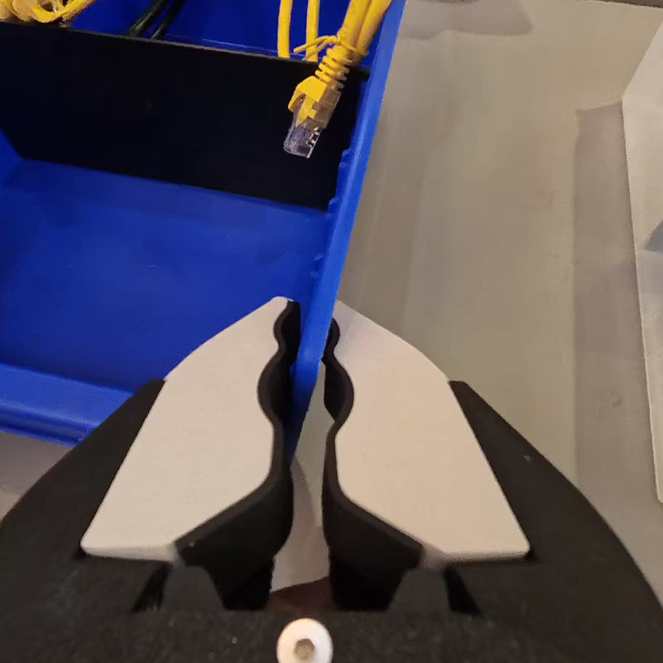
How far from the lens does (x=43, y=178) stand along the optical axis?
24.4cm

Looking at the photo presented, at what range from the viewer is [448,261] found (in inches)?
9.47

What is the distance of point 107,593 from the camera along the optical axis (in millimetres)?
55

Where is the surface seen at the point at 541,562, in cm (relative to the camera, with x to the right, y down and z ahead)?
(2.9, 3.2, 6.3)

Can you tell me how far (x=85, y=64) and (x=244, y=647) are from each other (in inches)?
8.89

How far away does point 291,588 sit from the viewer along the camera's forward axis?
0.531ft

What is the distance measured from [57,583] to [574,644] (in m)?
0.065

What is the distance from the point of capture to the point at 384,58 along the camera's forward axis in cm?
14.8

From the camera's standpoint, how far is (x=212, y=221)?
23.6cm

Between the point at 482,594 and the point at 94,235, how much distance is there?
23.6cm

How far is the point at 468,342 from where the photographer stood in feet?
0.714

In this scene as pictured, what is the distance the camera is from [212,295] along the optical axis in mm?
215

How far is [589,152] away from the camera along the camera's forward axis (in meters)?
0.287

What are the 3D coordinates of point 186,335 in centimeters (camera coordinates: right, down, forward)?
(-6.8, 0.2, 20.4)

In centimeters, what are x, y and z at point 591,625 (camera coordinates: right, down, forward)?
(3.2, 3.6, 5.6)
